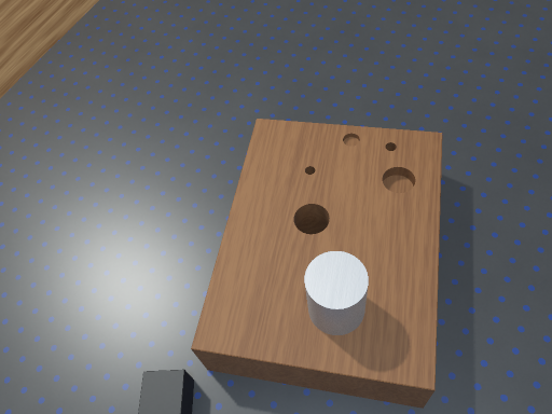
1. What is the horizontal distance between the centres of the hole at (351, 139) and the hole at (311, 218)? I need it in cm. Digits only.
7.7
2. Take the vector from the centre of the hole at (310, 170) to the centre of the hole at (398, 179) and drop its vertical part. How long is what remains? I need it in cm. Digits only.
6.5
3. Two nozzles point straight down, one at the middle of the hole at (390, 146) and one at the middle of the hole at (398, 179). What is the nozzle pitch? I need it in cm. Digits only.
3.1
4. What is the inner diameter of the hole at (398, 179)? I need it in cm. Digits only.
2.3
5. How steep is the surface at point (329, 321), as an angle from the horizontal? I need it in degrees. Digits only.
90
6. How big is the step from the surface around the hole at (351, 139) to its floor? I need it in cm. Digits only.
0.4
